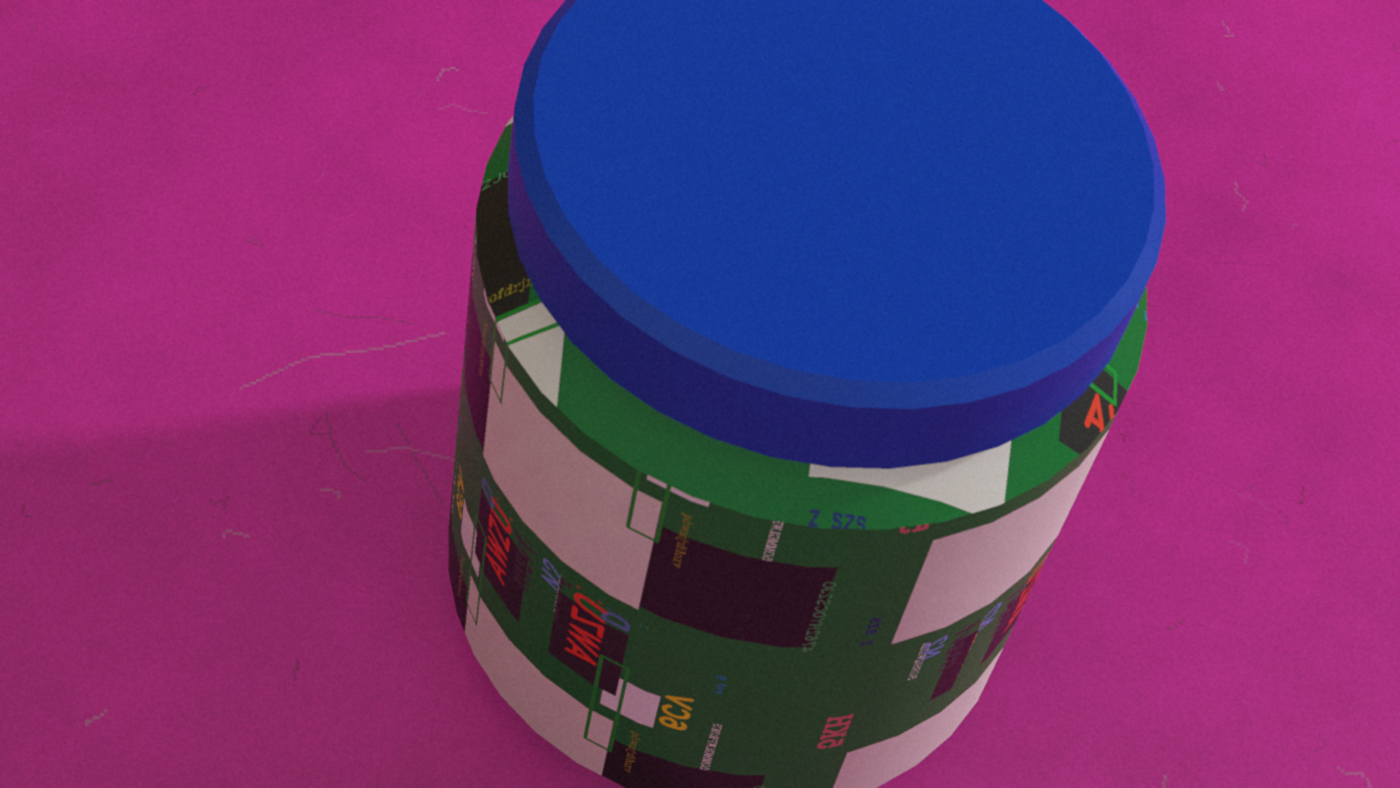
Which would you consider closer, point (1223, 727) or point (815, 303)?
point (815, 303)

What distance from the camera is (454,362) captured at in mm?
344

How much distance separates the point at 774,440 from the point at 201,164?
0.523 feet

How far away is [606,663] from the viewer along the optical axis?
27.7 cm

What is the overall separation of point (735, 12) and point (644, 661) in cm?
8.0

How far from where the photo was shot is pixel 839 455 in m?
0.237

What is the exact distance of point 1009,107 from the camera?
258 mm

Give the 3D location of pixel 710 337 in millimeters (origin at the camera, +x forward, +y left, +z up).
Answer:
(231, -1, 6)

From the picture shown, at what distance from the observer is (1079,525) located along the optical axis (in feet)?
1.122

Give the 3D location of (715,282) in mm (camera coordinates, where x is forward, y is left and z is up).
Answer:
(235, -2, 12)

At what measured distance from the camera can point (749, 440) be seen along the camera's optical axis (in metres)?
0.238

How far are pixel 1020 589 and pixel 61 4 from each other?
202mm

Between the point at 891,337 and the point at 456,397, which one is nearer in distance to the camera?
the point at 891,337

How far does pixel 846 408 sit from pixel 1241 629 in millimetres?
128

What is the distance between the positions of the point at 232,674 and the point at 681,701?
69 millimetres

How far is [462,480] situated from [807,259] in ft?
0.236

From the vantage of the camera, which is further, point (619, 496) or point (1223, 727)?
point (1223, 727)

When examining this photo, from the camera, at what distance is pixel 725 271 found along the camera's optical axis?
23.7 centimetres

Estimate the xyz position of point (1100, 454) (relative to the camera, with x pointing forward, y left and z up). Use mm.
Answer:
(351, -64, -10)

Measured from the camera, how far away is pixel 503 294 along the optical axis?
254 millimetres

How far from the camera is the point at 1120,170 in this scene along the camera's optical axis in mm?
254
